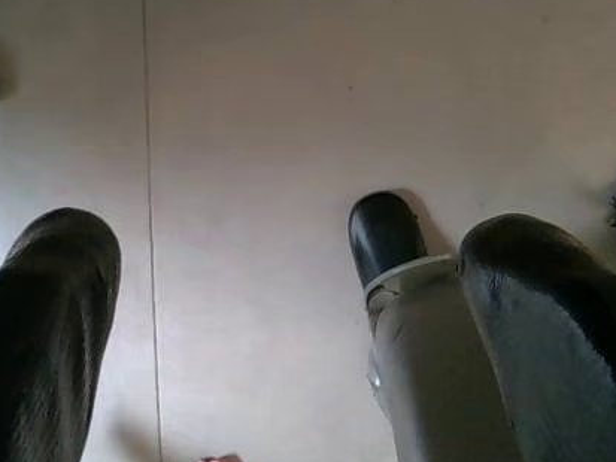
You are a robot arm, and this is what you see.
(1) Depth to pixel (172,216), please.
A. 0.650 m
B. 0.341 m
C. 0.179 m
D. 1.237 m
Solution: A
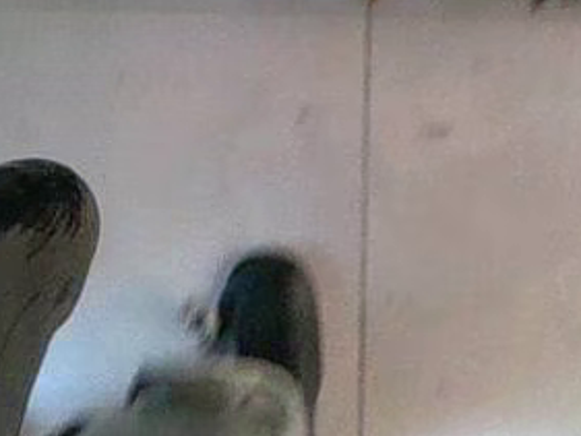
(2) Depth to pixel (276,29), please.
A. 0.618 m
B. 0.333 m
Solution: A
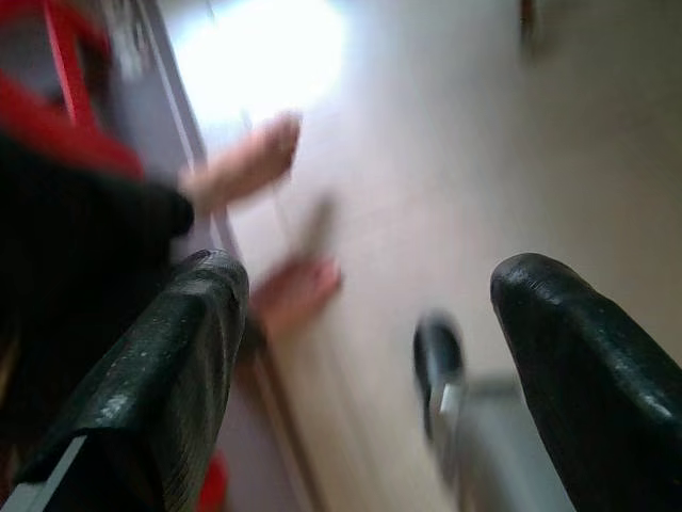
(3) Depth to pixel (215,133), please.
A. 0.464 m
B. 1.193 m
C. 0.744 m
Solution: C
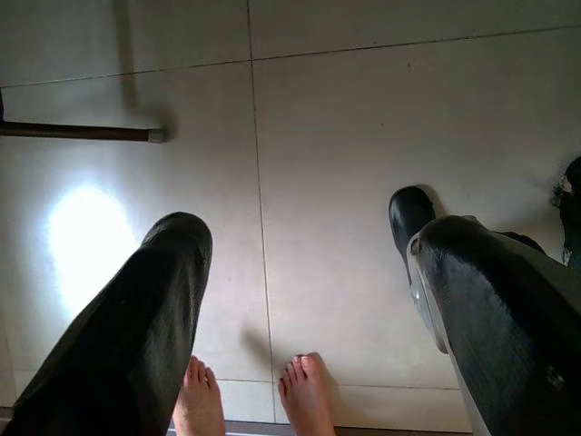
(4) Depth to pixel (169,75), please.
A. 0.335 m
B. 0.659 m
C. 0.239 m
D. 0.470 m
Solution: B
